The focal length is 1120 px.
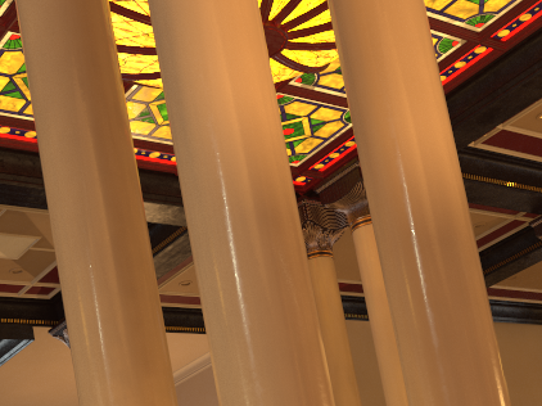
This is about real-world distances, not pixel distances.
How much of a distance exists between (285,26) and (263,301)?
17.1 feet

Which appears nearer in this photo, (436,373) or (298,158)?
(436,373)

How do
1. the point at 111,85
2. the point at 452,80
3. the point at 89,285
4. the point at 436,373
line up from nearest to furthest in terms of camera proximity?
1. the point at 436,373
2. the point at 89,285
3. the point at 111,85
4. the point at 452,80

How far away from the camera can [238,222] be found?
3.44 meters

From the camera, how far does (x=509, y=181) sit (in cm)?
1266

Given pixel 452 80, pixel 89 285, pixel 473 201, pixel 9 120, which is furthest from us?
pixel 473 201

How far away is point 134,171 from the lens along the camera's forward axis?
4356 mm

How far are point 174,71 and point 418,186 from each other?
37.2 inches

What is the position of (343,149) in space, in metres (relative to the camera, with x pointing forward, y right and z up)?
(11.66, 0.71, 0.51)

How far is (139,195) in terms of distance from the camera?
4.32 m

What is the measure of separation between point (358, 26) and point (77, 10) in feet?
3.44

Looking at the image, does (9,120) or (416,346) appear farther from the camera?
(9,120)

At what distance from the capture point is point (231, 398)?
10.8 feet

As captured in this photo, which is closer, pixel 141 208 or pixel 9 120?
pixel 141 208

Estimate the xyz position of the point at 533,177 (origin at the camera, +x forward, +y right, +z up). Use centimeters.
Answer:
(1296, 294, 27)

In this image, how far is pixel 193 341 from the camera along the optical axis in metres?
17.0

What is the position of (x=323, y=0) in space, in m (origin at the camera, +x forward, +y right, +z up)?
(8.25, 0.34, 1.33)

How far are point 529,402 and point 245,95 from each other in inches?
600

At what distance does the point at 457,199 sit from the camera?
4.06m

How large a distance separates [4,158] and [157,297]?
650cm

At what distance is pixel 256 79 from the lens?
3.66m

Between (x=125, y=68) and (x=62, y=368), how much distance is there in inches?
355

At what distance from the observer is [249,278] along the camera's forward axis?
337cm
